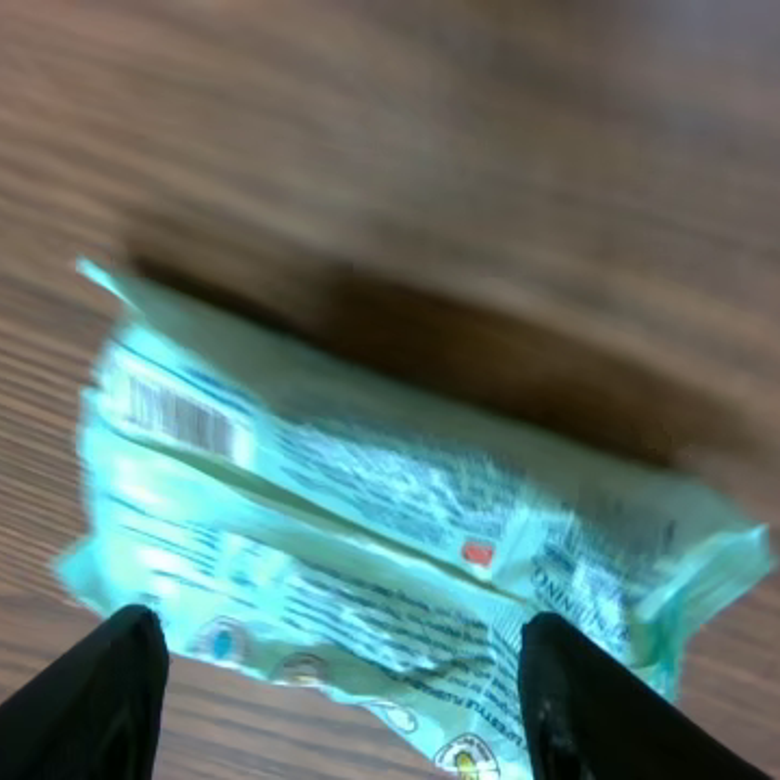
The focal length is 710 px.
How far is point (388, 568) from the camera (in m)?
0.128
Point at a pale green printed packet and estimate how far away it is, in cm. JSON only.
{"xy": [345, 523], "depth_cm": 12.7}
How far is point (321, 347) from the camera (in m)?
0.137
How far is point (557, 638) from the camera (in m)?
0.082
